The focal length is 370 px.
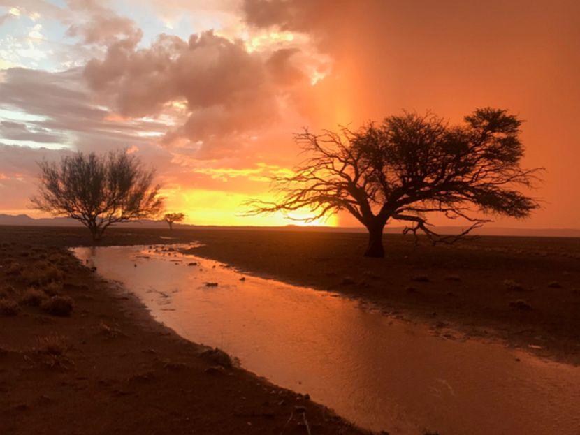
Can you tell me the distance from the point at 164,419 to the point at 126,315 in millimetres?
7590

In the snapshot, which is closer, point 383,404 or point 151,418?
point 151,418

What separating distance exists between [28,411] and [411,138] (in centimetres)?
2429

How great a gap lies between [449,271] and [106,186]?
52.2m

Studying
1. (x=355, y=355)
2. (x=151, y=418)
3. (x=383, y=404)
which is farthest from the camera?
(x=355, y=355)

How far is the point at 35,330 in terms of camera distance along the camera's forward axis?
9.37m

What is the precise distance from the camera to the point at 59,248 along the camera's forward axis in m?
39.7

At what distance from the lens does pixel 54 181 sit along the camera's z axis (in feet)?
179

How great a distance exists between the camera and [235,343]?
977 centimetres

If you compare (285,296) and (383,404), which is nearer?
(383,404)

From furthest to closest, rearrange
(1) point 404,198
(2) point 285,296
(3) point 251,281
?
(1) point 404,198 > (3) point 251,281 > (2) point 285,296

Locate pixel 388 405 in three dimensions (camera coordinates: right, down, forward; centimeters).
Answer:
(170, 326, 638)

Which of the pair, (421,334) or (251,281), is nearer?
(421,334)

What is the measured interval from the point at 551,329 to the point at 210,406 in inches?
415

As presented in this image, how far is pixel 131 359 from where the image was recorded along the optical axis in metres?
7.73

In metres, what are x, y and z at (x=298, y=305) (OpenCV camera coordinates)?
(0.35, 3.58, 14.97)

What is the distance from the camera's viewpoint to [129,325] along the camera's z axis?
35.1 ft

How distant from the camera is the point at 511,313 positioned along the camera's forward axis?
12.7 m

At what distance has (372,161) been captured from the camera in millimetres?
25547

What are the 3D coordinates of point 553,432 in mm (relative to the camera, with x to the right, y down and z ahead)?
(4078, 3336, 5711)

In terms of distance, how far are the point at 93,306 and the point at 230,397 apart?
9.02 meters

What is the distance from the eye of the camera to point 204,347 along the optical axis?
29.3ft

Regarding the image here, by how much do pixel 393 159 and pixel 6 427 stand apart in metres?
23.8
